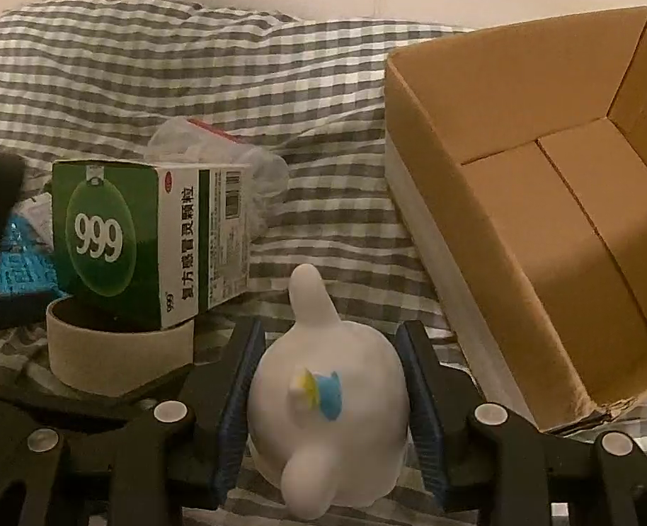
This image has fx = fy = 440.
In this picture, how far from the camera is the spot at pixel [227, 54]? Give it in millimeters. Digits only.
Answer:
327
What depth would a depth sensor at the camera report for the spot at pixel [592, 144]? Give it in millimeters. Digits only.
Answer:
258
Let me know the depth of the spot at pixel [92, 216]. Give it in millimeters. Digits only.
Answer:
181
Along the viewing direction, how far away is the spot at pixel [582, 338]? Give it in millimeters. Digits only.
Answer:
211
